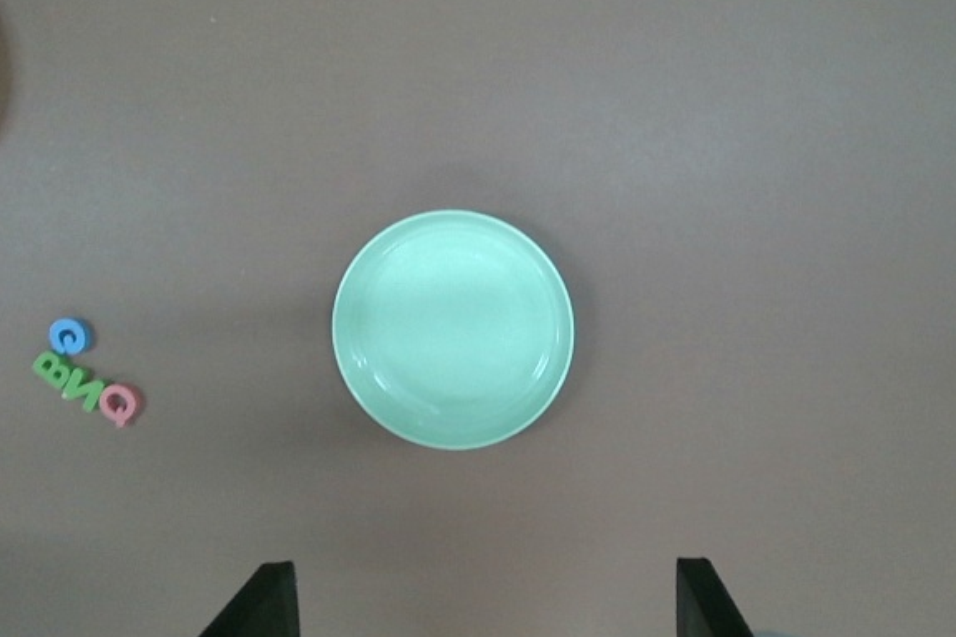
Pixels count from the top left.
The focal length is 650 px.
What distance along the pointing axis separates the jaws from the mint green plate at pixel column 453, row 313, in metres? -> 0.389 m more.
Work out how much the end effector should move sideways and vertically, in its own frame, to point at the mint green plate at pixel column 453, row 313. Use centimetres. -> Move 5.0 cm to the left and 3.5 cm up.
